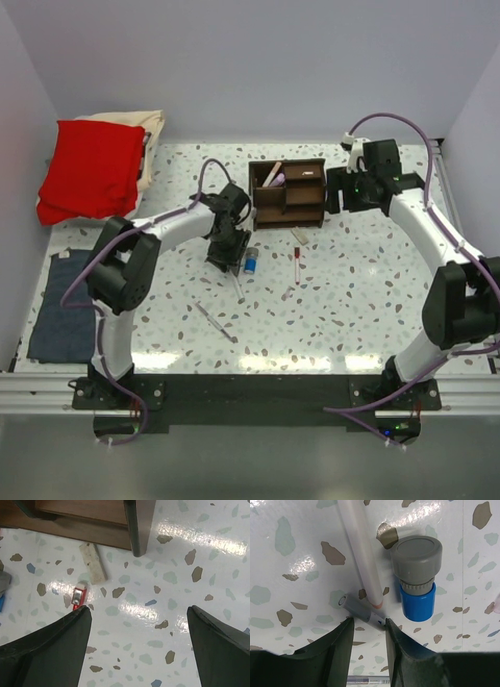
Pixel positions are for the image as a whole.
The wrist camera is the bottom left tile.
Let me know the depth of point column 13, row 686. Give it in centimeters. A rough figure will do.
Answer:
6 centimeters
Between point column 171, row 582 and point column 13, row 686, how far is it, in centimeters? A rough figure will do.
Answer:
24 centimeters
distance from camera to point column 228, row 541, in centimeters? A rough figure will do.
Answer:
26 centimeters
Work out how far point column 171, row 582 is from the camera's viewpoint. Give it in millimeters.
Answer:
281 millimeters
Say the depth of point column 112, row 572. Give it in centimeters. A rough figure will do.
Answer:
29 centimeters
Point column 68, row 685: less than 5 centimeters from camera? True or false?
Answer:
False
